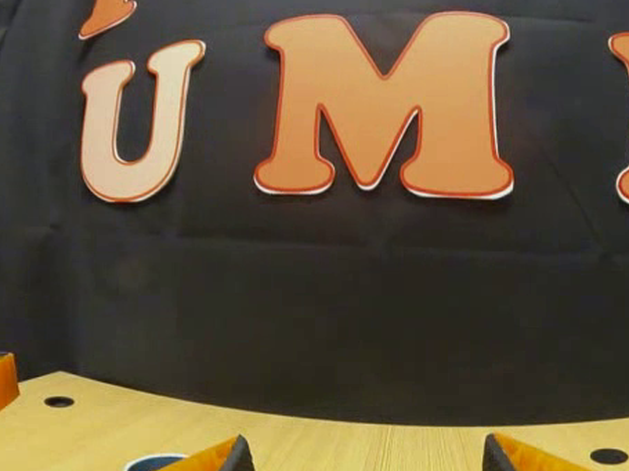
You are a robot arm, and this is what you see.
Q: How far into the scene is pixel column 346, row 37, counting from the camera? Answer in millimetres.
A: I'd say 572 mm.
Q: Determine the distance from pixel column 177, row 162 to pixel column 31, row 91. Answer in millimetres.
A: Straight line: 449 mm.
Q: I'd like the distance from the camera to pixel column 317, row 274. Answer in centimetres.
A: Estimated at 60 cm.
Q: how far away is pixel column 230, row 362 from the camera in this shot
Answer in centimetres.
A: 65 cm from the camera.
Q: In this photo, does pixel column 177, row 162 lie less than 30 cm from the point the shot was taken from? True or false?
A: False
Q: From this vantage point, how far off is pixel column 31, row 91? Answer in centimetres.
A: About 74 cm from the camera.
